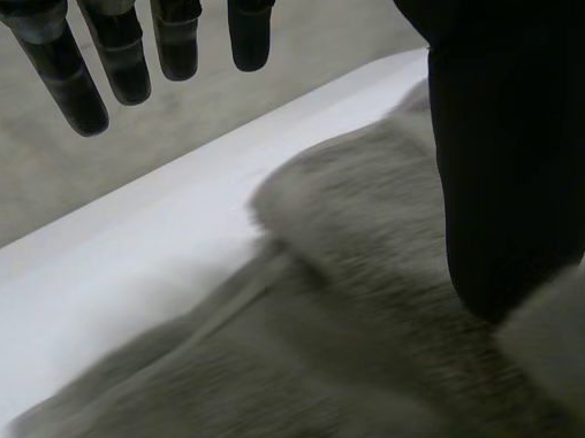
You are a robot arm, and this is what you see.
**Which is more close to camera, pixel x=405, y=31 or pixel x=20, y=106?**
pixel x=20, y=106

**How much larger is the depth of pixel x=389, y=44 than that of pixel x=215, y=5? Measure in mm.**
257mm

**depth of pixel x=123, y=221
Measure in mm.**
447mm

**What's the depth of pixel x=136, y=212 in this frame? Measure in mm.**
462mm

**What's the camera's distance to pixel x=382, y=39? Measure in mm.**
879mm

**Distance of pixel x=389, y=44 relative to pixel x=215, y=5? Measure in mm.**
393mm

